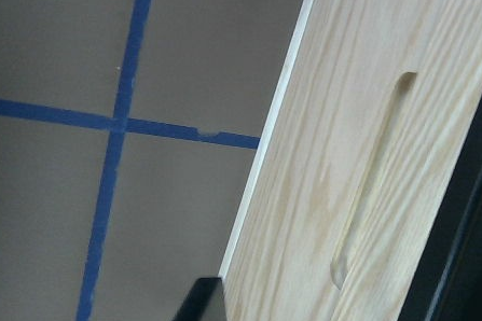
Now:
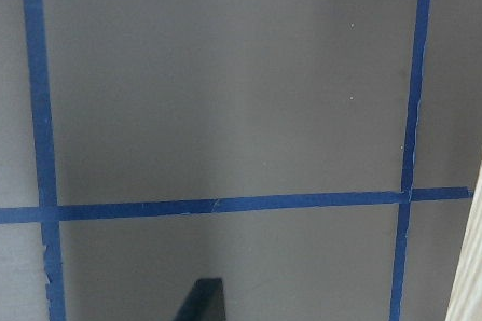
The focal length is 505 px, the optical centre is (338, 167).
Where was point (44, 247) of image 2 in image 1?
out of view
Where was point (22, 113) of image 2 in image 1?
out of view
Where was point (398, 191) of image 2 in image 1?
[110, 117]
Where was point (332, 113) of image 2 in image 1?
[29, 7]
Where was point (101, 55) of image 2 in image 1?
out of view
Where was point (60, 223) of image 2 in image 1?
out of view
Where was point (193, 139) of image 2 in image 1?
out of view
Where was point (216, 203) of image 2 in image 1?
out of view
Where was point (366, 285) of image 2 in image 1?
[58, 218]
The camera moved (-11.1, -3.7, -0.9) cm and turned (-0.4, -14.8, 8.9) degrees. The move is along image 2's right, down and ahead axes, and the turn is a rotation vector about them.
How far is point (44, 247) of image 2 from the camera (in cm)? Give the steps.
Match in image 1: out of view, so can't triangulate
Estimated depth ≈ 31.1 cm
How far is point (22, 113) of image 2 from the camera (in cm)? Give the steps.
Match in image 1: out of view, so can't triangulate
Estimated depth ≈ 28.9 cm
